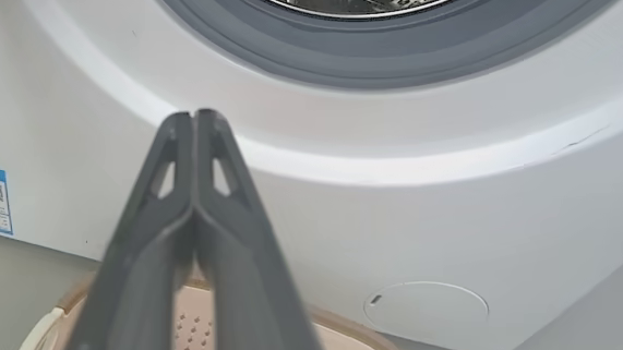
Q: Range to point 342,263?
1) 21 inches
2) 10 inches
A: 1) 21 inches
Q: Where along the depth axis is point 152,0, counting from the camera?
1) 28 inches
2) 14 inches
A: 2) 14 inches
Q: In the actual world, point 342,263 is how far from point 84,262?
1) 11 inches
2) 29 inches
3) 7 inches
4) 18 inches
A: 1) 11 inches
